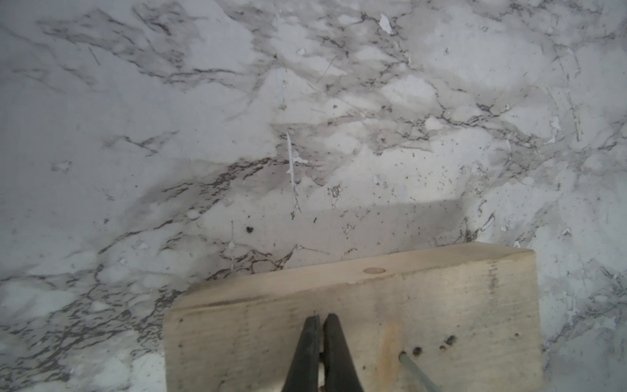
What's the forward offset of the wooden board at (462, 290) from the fingertips along the tool axis? No need to be exact.
Answer: 1 centimetre
Operator question: how far should I jog the arm left/right and up/down to center on the wooden board?
A) left 7 centimetres, then up 1 centimetre
B) right 7 centimetres, then up 1 centimetre
Answer: B
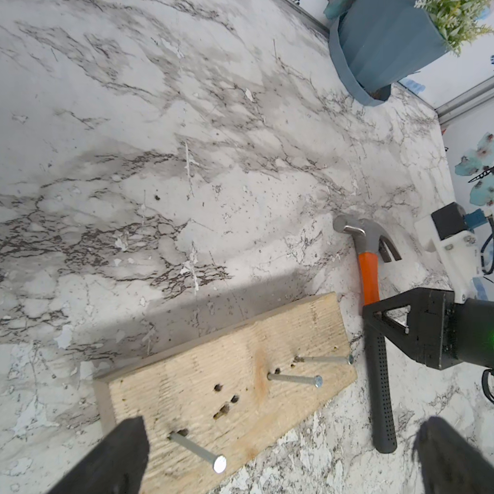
What's the forward offset of the wooden board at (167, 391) from the fingertips along the tool axis?
A) 8 centimetres
B) 5 centimetres
Answer: A
